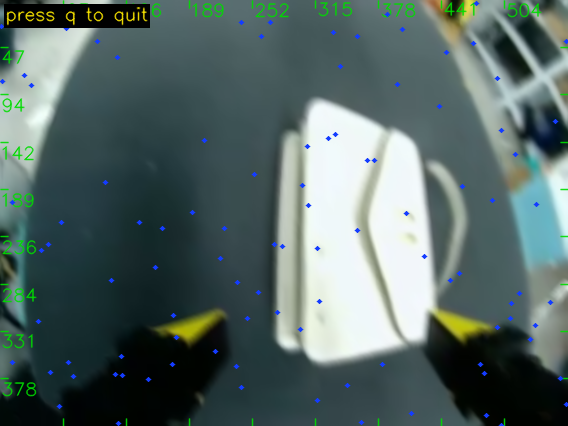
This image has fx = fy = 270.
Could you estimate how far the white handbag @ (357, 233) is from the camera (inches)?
7.8 inches
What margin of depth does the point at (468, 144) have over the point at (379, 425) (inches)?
6.8 inches
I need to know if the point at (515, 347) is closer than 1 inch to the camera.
no
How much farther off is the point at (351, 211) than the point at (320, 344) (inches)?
1.5 inches
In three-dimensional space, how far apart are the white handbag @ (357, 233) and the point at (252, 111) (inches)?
6.5 inches
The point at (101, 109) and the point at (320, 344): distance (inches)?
11.3 inches
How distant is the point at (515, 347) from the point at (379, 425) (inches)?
9.4 inches
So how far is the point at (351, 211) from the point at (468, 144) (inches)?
13.2 inches
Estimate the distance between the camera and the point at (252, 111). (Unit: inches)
10.6 inches
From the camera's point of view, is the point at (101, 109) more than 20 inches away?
no
